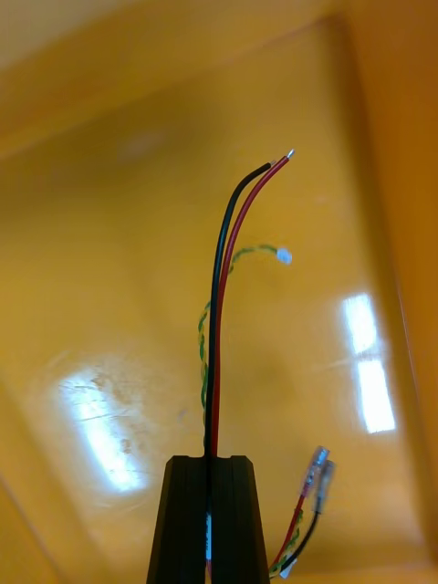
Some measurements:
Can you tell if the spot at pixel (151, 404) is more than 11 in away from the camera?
No.
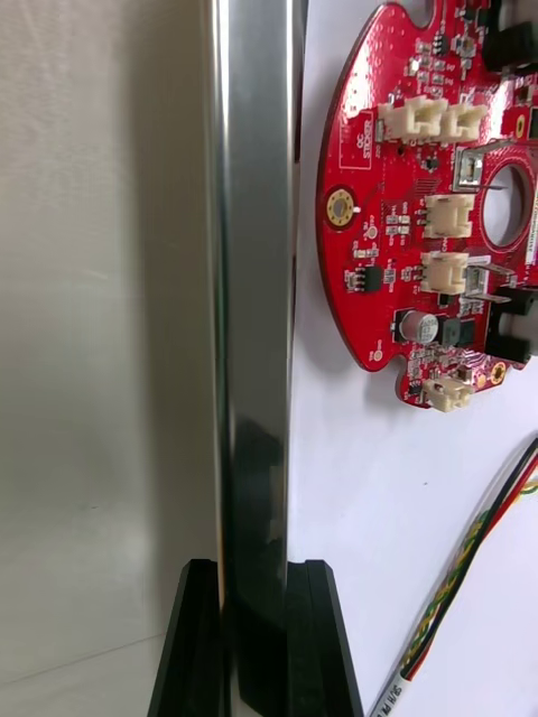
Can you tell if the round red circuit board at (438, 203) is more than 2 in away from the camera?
Yes.
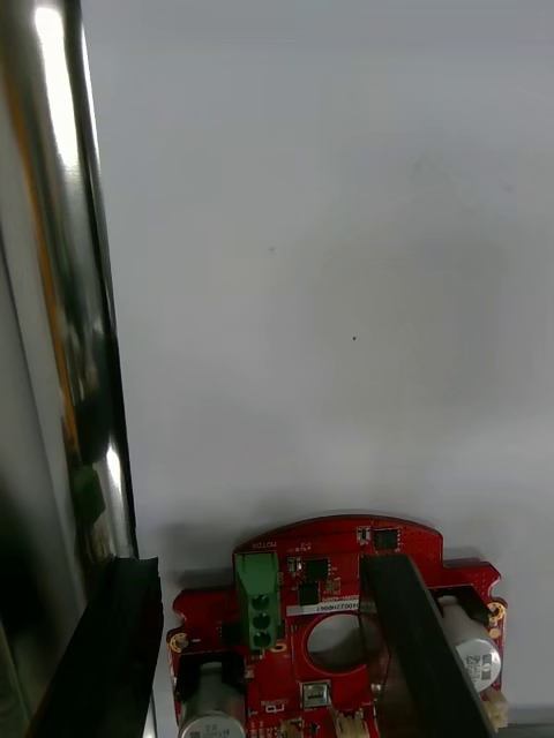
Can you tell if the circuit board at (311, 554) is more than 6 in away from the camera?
No.
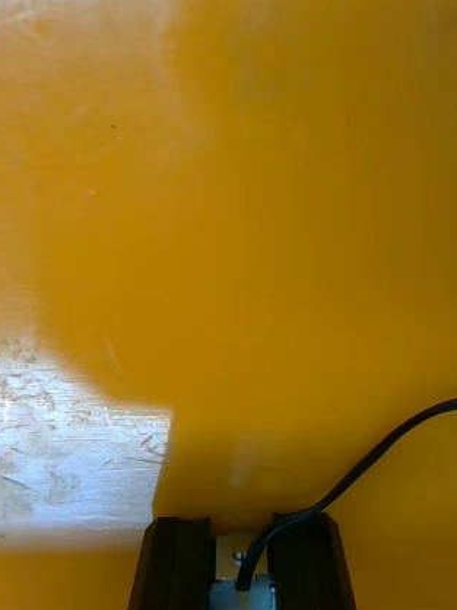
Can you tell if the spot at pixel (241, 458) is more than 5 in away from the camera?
No.
